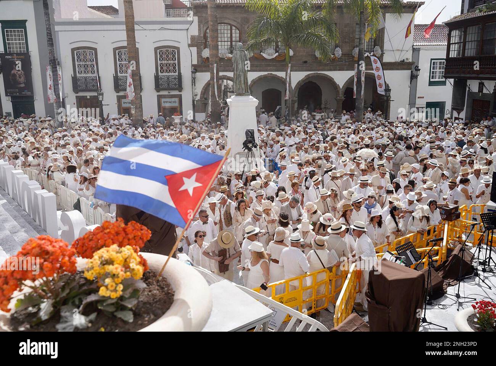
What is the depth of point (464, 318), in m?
5.543
